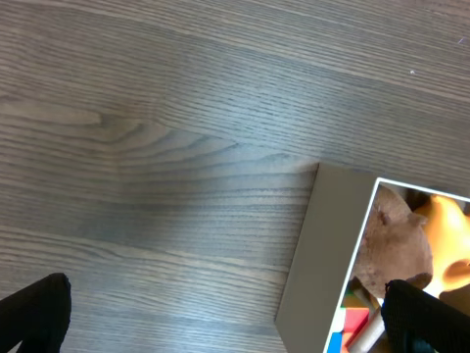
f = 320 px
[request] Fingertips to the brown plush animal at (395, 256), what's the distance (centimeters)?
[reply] approx. 19.2 cm
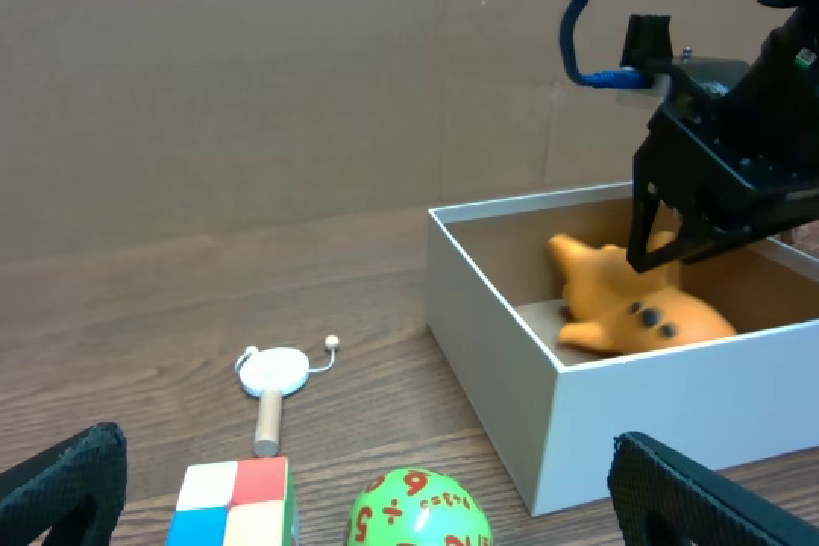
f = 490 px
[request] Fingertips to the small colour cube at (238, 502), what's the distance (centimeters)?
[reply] approx. 15.7 cm
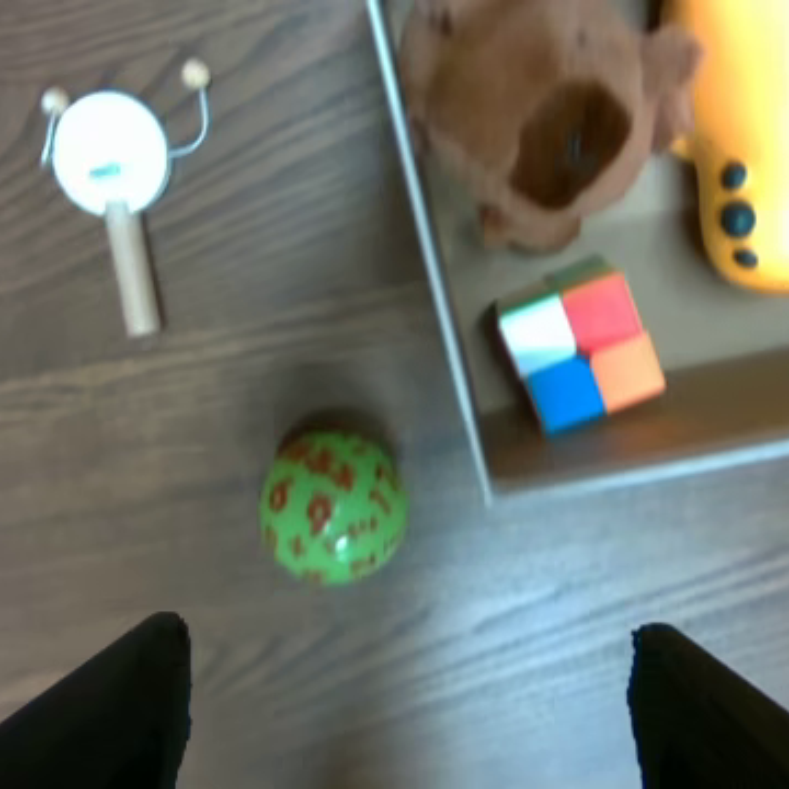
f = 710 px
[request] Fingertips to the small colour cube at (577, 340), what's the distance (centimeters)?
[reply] approx. 19.5 cm
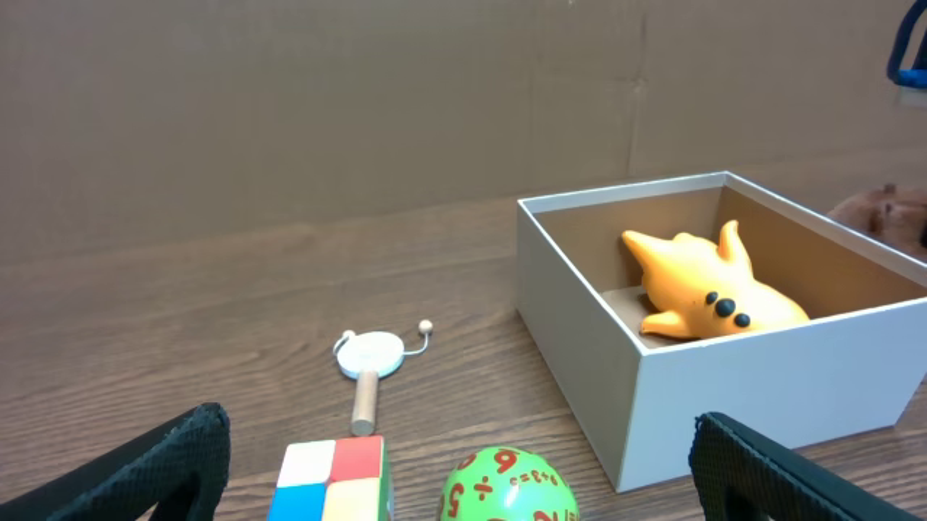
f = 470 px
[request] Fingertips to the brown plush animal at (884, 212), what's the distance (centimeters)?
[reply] approx. 38.7 cm
